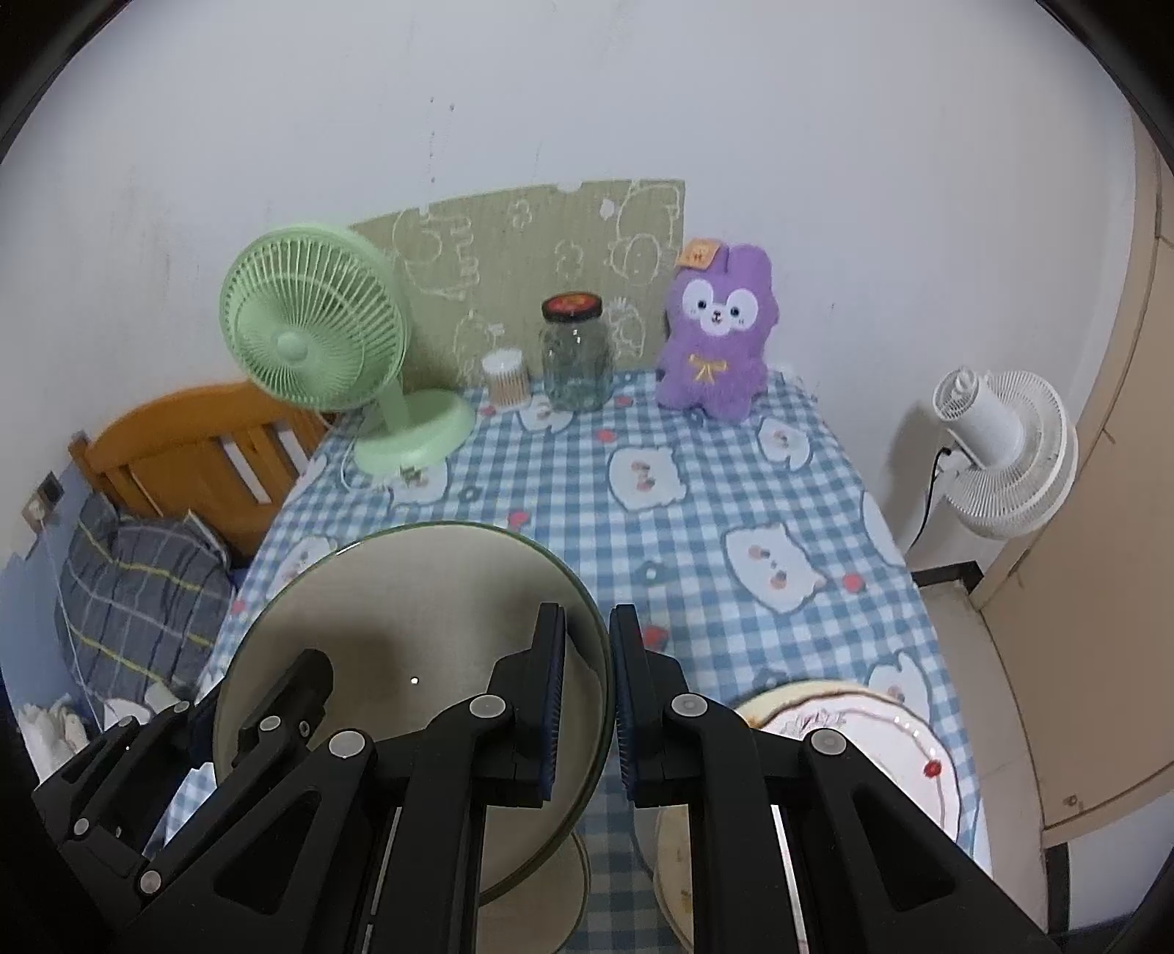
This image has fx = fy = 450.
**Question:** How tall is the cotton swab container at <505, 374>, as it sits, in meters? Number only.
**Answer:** 0.070

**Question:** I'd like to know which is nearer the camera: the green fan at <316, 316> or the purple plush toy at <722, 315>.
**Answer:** green fan

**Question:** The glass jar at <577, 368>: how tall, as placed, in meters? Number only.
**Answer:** 0.137

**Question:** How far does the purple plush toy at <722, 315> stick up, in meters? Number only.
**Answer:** 0.180

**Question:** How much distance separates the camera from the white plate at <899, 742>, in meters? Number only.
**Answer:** 0.210

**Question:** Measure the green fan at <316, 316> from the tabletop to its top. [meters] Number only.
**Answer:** 0.299

